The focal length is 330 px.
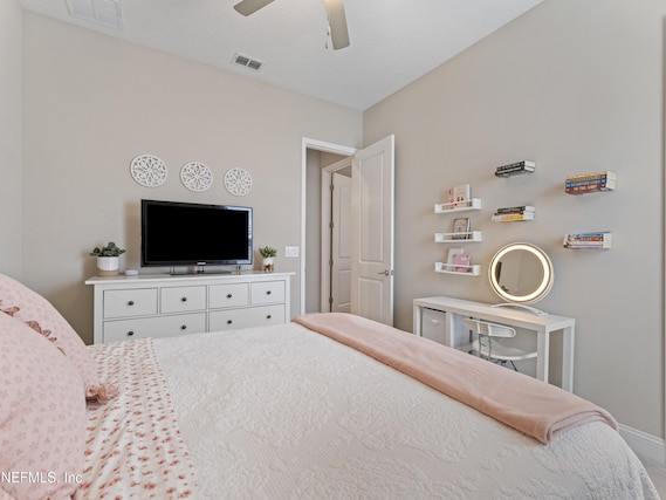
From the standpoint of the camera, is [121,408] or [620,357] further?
[620,357]

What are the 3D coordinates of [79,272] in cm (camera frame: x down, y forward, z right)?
(17, 255, -198)

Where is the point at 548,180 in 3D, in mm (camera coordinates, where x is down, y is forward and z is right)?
(-469, 2257, 1459)

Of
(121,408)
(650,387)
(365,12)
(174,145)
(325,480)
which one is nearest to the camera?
(325,480)

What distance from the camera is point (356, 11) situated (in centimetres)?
233

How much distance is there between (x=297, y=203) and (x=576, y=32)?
8.38ft

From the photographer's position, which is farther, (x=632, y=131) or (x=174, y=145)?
(x=174, y=145)

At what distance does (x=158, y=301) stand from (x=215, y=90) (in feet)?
6.59

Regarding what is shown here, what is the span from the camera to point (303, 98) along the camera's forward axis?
358cm

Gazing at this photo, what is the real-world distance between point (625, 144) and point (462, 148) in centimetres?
111

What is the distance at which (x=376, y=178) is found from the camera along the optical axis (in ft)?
11.6

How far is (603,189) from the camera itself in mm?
1912

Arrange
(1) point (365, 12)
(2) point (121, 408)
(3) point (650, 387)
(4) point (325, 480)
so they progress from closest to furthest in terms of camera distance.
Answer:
(4) point (325, 480) < (2) point (121, 408) < (3) point (650, 387) < (1) point (365, 12)

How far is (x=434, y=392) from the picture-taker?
1.07m

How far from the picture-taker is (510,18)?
8.02 feet

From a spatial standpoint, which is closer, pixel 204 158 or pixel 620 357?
pixel 620 357

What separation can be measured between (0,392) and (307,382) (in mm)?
793

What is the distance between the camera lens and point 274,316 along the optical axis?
9.65 ft

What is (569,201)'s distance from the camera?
2.14m

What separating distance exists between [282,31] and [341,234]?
2849 millimetres

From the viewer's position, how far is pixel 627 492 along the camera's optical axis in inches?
32.0

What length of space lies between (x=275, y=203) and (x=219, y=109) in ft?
3.34

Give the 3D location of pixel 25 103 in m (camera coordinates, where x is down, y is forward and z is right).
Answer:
(-1.07, 2.38, -2.25)
